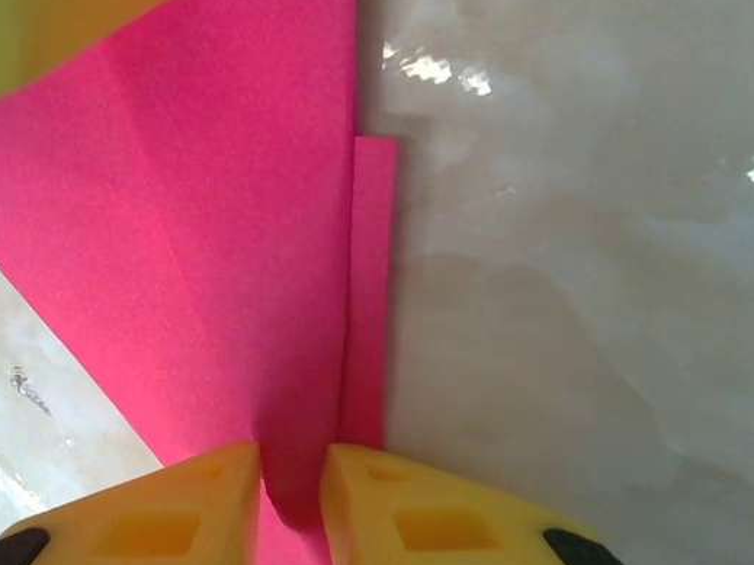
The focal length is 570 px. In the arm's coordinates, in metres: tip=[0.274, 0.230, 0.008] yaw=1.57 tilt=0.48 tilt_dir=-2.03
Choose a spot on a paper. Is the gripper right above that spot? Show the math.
Paper: pixel (167, 195)
Where the gripper would land: (299, 468)
Gap right in the picture ≈ -0.021 m
Gap up in the picture ≈ 0.044 m
Picture right, in the arm's axes = (cos(yaw), sin(yaw)) = (cos(1.57), sin(1.57)) = (0.001, 1.000)
Picture up, in the arm's axes = (-sin(yaw), cos(yaw)) = (-1.000, 0.001)
Move = gap right · picture right + gap up · picture up = -0.021 · (0.001, 1.000) + 0.044 · (-1.000, 0.001) = (-0.044, -0.021) m
Goal = tip + move = (0.274, 0.230) + (-0.044, -0.021) = (0.230, 0.209) m
Length of the move = √((-0.044)² + (-0.021)²) = 0.049 m
Lined up (within 0.02 m)? 0.049 ≥ 0.02, so no
